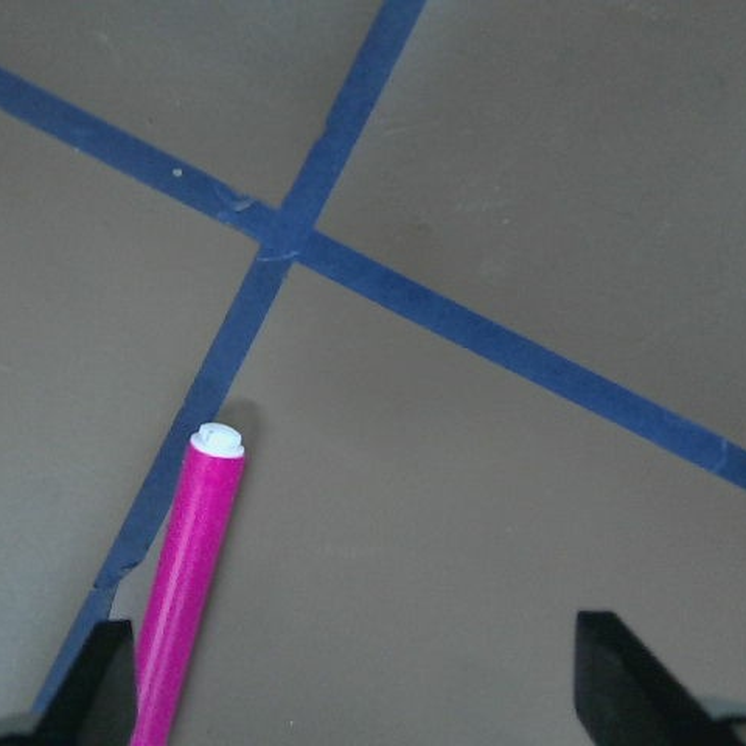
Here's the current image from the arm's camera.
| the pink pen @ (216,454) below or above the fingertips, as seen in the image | above |
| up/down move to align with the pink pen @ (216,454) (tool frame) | up: 33 mm |
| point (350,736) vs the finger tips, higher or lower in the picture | lower |
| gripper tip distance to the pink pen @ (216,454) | 59 mm |
